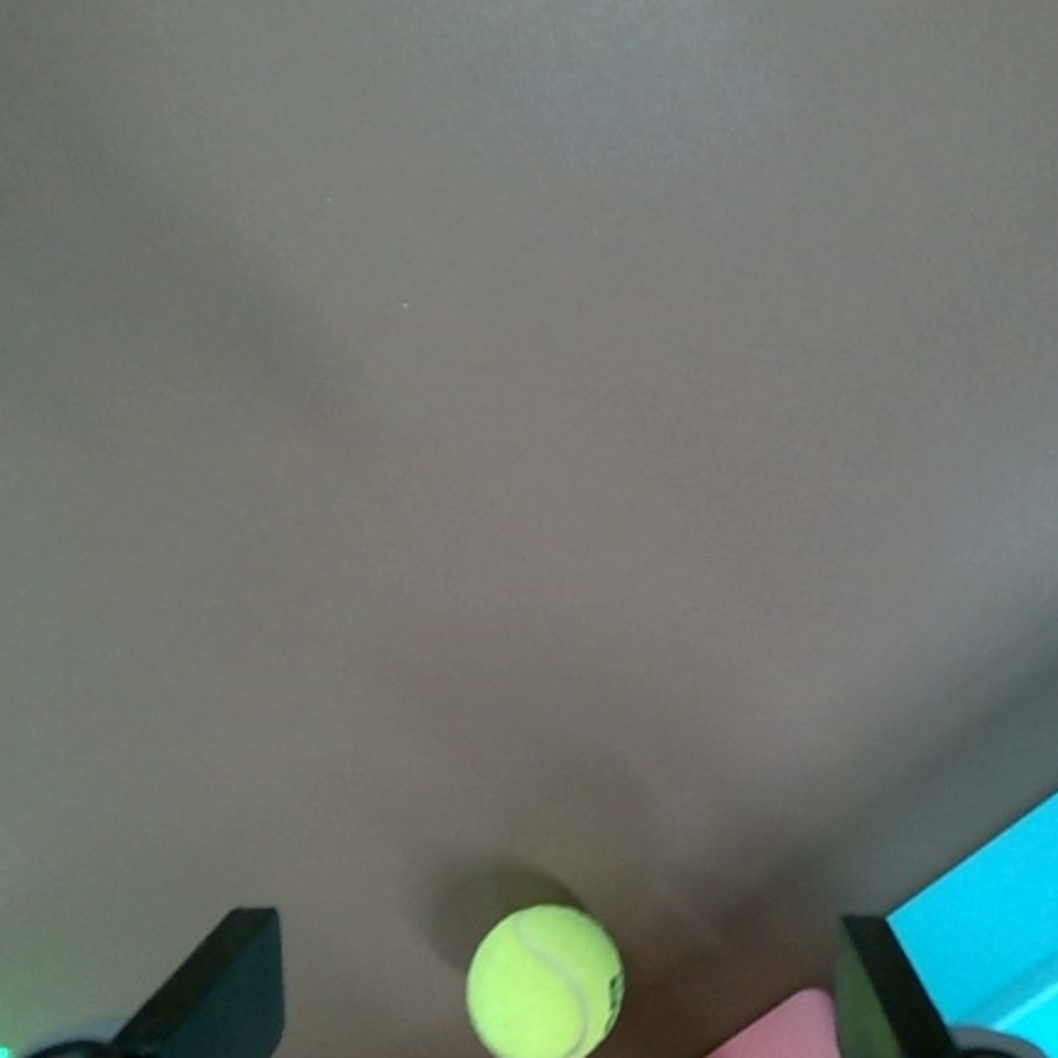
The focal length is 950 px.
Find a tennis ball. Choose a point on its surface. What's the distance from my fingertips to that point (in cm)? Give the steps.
Where the fingertips would meet: pixel (568, 936), depth ≈ 16.4 cm
Tennis ball: pixel (544, 978), depth ≈ 37.6 cm
Forward = object depth - fingertip depth = 37.6 - 16.4 = 21.2 cm
Right of the fingertips ≈ -2.3 cm
Down from the fingertips ≈ 9.4 cm
Total distance = √(forward² + right² + down²) = √(21.2² + (-2.3)² + 9.4²) = 23.3 cm
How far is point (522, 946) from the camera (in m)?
0.382
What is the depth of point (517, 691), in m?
0.399
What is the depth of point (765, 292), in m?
0.354
